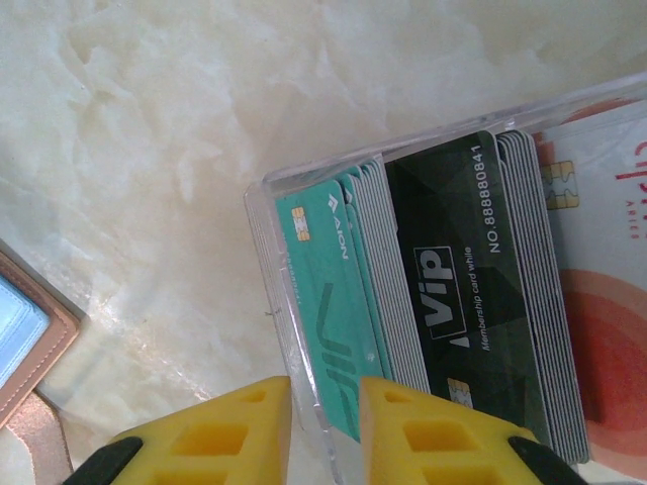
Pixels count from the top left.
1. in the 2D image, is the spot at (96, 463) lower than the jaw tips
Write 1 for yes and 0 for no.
1
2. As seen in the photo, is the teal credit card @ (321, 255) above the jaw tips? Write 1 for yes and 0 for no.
1
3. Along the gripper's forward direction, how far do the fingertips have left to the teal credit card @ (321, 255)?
4.0cm
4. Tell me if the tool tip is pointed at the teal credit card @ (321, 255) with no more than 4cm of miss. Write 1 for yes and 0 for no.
1
